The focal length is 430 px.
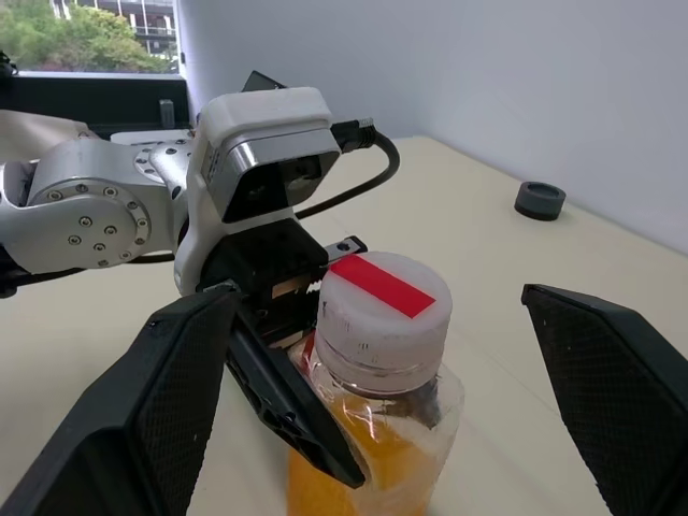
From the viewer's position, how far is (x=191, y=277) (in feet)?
0.61

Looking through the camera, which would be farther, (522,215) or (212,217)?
(522,215)

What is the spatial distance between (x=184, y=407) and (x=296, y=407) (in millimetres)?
61

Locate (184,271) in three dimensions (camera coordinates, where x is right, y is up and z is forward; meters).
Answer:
(-0.066, -0.005, 0.182)

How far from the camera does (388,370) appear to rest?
0.387ft

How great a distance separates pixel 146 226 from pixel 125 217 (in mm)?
12

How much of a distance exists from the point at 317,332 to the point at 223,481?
161 mm

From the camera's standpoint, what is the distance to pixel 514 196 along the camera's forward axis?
0.65m

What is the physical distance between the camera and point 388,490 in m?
0.14

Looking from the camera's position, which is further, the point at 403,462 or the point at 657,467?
the point at 403,462

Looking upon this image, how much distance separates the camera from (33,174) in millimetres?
206

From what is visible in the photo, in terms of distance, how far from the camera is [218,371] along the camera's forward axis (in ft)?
0.29

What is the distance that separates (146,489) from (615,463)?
0.247ft

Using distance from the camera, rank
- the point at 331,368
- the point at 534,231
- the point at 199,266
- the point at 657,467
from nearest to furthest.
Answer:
the point at 657,467, the point at 331,368, the point at 199,266, the point at 534,231

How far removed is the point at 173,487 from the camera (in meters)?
0.07

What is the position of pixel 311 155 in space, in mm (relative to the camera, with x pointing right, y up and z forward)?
(-9, 35, 142)

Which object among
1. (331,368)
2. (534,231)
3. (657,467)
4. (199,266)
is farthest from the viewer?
(534,231)

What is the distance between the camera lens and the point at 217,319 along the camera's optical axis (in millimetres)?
88

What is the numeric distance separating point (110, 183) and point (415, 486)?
7.10 inches

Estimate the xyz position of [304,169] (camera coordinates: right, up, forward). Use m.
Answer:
(-0.011, 0.032, 0.150)

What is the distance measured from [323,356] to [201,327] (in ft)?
0.20

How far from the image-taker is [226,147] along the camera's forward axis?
0.13m
